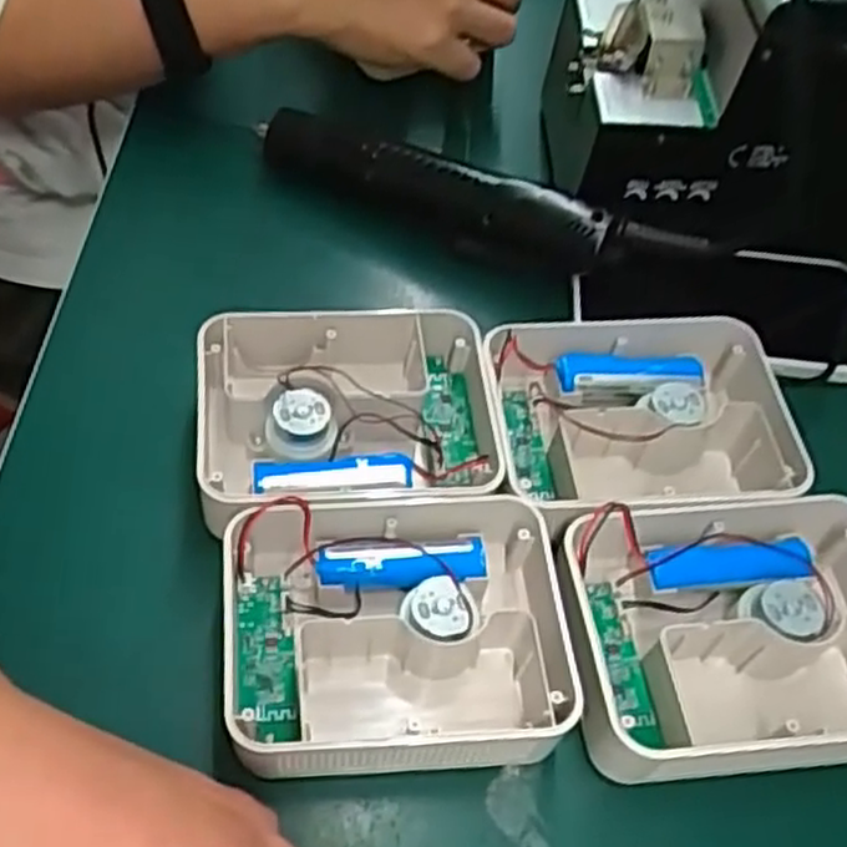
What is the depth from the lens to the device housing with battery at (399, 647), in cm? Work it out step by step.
Edge pixels: (221, 642), (571, 642)
Actual span parallel to the image plane ≈ 13.7 cm
Span in pixels = 571 − 221 = 350 px
Focal length ≈ 940 px
Depth = focal length × actual span / span in pixels = 940 × 13.7 / 350 = 36.8 cm
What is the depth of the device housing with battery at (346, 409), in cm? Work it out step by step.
Edge pixels: (195, 441), (503, 443)
Actual span parallel to the image plane ≈ 13.7 cm
Span in pixels = √((503 − 195)² + (443 − 441)²) = 308 px
Depth = focal length × actual span / span in pixels = 940 × 13.7 / 308 = 41.8 cm
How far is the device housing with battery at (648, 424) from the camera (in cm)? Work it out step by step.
Edge pixels: (498, 418), (788, 407)
Actual span parallel to the image plane ≈ 13.1 cm
Span in pixels = √((788 − 498)² + (418 − 407)²) = 290 px
Depth = focal length × actual span / span in pixels = 940 × 13.1 / 290 = 42.5 cm
